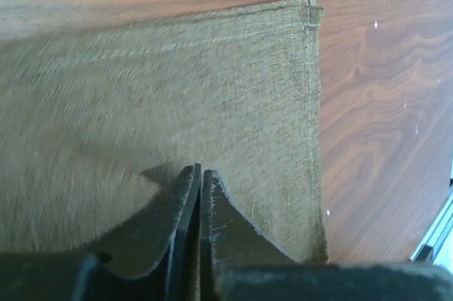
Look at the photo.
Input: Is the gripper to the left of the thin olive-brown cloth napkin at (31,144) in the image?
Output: No.
